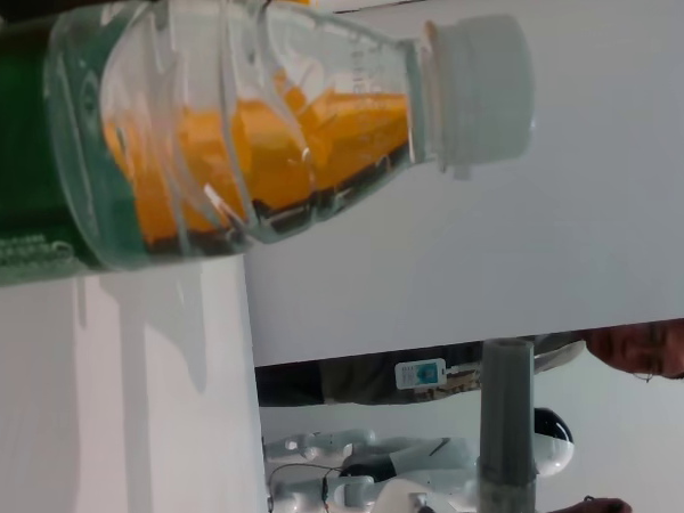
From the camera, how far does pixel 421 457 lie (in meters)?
2.036

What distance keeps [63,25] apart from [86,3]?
168 millimetres

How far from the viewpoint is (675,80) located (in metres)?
0.817

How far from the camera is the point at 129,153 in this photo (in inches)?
5.11

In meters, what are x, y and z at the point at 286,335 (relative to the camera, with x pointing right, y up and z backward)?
(-0.066, -0.094, -0.821)

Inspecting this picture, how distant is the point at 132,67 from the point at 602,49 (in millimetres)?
798

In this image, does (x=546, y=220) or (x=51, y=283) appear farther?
(x=546, y=220)

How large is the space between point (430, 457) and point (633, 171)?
1.389m

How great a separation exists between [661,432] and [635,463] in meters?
0.147

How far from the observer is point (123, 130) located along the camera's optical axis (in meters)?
0.129

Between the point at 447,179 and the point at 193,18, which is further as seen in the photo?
the point at 447,179

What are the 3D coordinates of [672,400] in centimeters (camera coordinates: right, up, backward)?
(120.0, -52.6, -258.2)

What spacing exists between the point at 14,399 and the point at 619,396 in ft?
8.601

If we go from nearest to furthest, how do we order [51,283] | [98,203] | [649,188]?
[98,203] → [51,283] → [649,188]

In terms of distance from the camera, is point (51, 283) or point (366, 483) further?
point (366, 483)

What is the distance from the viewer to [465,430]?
8.650ft

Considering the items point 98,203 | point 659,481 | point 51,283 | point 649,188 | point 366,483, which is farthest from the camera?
point 659,481

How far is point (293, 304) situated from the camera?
32.34 inches

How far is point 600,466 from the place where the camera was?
2.580 meters

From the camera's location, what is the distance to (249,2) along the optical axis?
0.143 metres

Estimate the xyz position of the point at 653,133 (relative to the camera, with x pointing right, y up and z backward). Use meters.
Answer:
(0.358, 0.141, -0.815)

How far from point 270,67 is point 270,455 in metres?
2.352

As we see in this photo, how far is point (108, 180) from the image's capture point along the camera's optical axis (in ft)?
0.431
